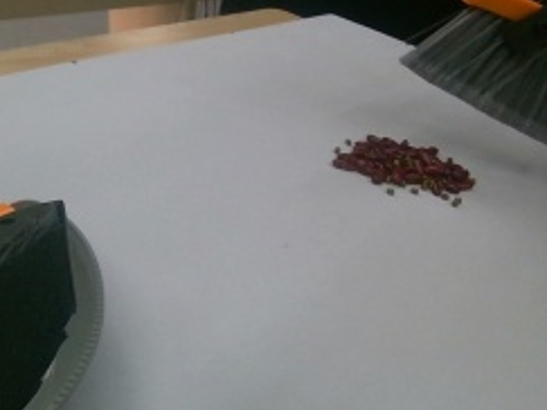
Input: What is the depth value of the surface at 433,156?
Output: Close to 39.2 centimeters.
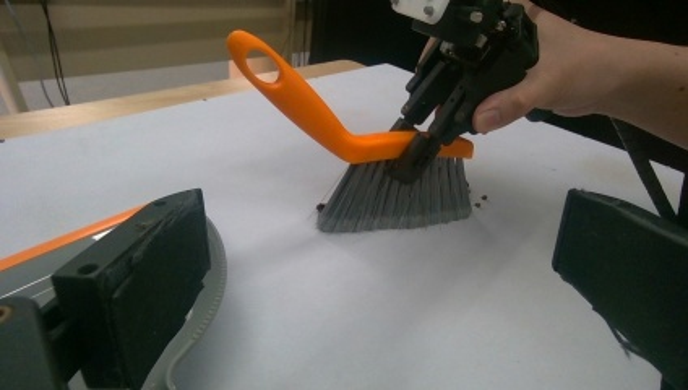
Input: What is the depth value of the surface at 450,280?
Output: Close to 25.4 centimeters.
